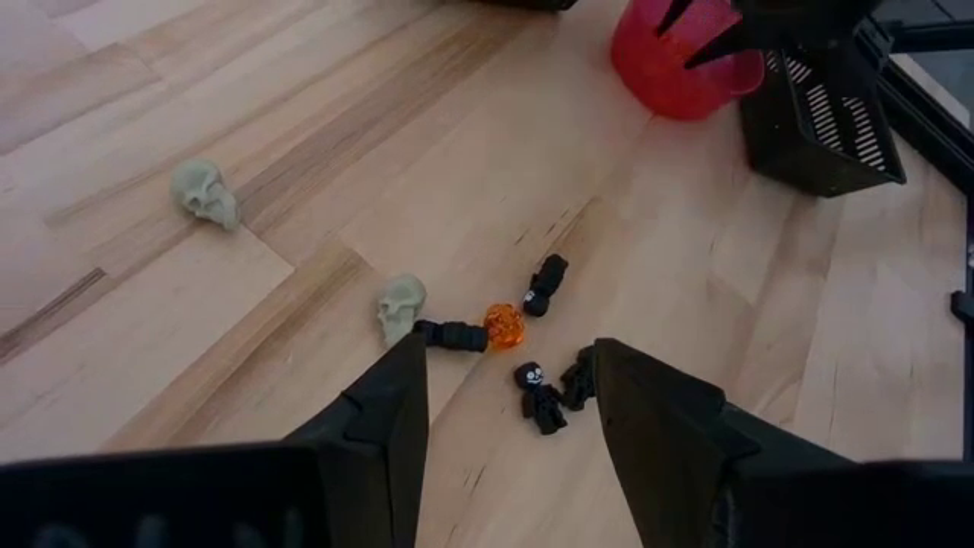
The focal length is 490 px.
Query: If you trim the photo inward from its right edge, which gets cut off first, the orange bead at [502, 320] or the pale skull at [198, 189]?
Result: the orange bead
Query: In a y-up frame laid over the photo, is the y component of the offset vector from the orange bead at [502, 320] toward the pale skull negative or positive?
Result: positive
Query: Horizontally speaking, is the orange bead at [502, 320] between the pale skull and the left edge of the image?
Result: no
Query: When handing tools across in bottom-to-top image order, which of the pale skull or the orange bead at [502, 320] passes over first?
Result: the orange bead
